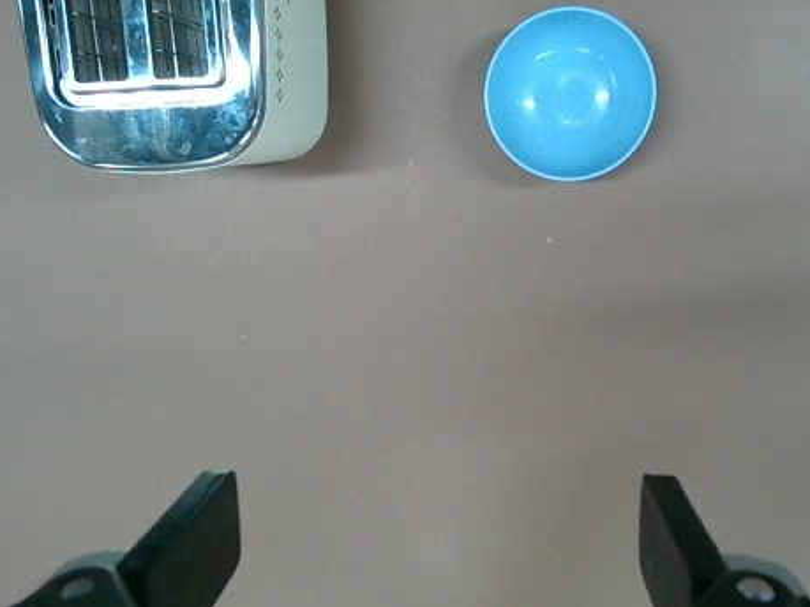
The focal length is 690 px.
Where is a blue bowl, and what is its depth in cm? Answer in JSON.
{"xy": [572, 82], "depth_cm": 56.5}
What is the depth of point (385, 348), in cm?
63.8
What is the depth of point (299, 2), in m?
0.50
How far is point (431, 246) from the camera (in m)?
0.62
